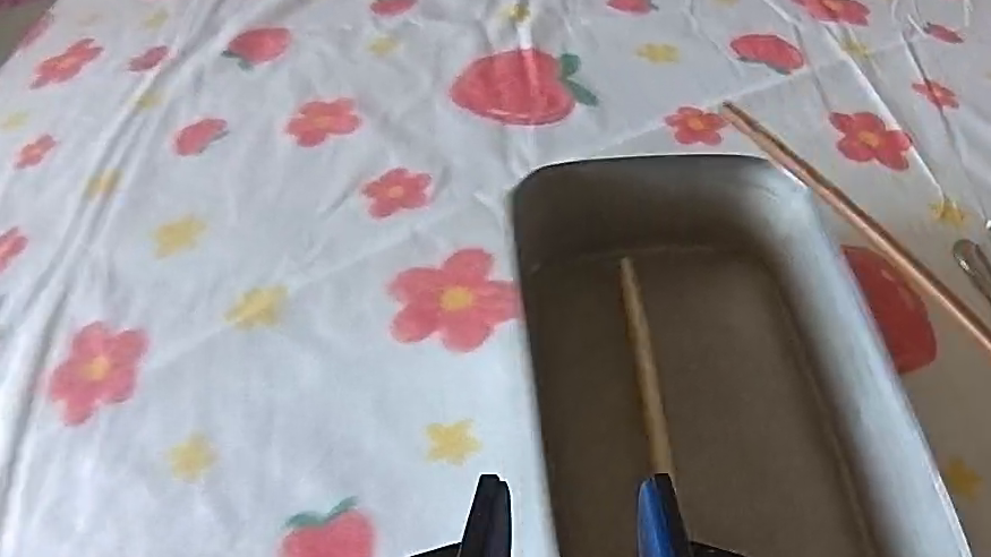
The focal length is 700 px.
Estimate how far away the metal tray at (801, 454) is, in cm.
24.8
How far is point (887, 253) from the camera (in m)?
0.320
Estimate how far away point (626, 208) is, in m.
0.288
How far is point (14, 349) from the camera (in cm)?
26.4
